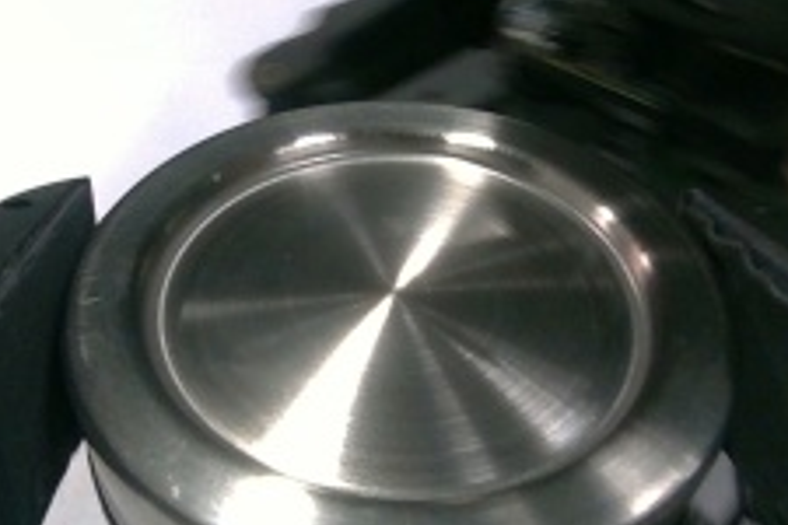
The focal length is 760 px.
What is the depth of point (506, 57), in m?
0.128
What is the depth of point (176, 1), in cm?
36.7
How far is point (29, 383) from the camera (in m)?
0.081
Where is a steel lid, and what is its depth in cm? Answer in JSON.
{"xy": [394, 323], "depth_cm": 8.6}
